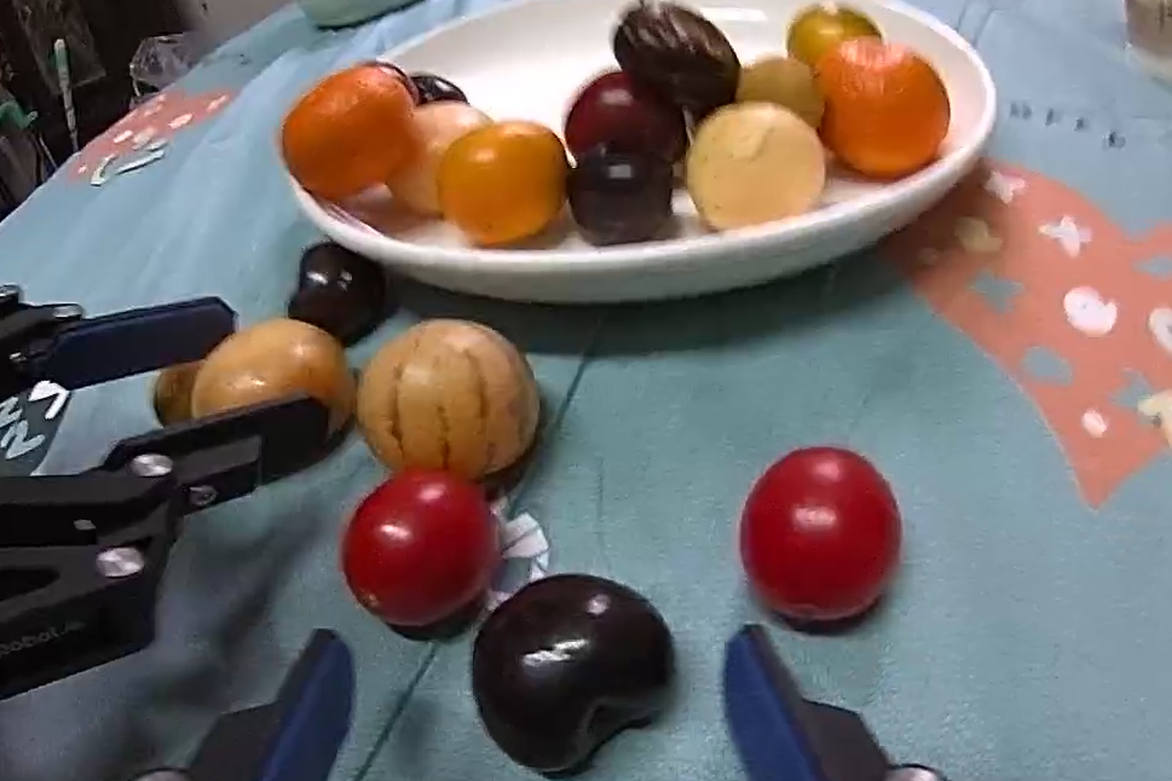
Operator: To get to the wrinkled dark brown fruit @ (668, 47) in this view, which way must the striped tan melon-like fruit @ (445, 397) slide, left or right?
Robot: right
Operator: If the robot picked up the striped tan melon-like fruit @ (445, 397), which horizontal direction would it need to carry it to reach the small dark fruit @ (621, 195)?
Robot: right
Operator: Is the dark glossy plum @ (573, 658) too wide to fit in the gripper, which opens to 20 millimeters? Yes or no?
Robot: yes
Operator: Answer farther or closer: relative to the camera, which way must the small dark fruit @ (621, 195) move to reach the dark glossy plum @ (573, 658)?
Robot: closer
Operator: Hey, how would you shift the dark glossy plum @ (573, 658) so it ends up where the striped tan melon-like fruit @ (445, 397) is? Use the camera's left/right, up/down and forward/back. I need it in millimetres. Positive means right and down and forward.
Robot: [-25, -44, 36]
Operator: Ignoring horizontal offset, is the wrinkled dark brown fruit @ (668, 47) down or up from the striped tan melon-like fruit @ (445, 397) in the frame?
Robot: up
Operator: To get the wrinkled dark brown fruit @ (668, 47) over to the dark glossy plum @ (573, 658), would it have to move closer to the camera or farther from the camera?
Robot: closer
